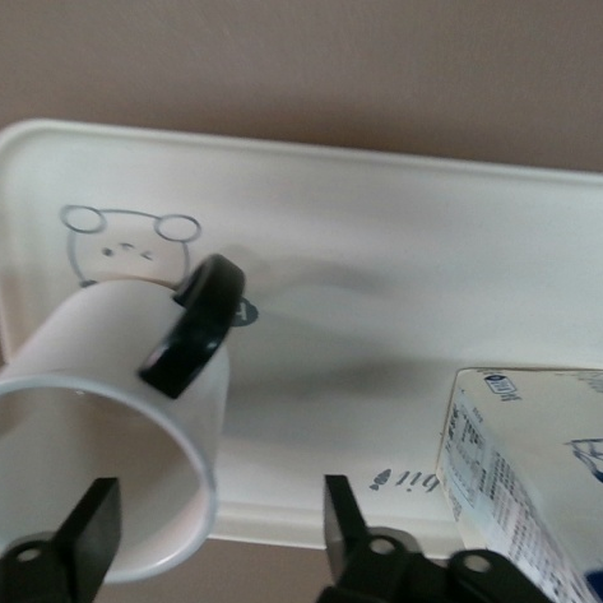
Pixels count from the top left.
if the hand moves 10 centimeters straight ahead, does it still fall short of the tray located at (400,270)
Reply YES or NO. NO
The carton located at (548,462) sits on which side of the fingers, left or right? right
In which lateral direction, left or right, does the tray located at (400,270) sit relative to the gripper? right
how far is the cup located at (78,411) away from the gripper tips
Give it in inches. 4.3 inches
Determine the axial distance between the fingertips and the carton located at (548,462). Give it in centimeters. 1.8 centimeters
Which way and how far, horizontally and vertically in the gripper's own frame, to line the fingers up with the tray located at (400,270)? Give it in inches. 3.0 inches to the right and 3.0 inches up
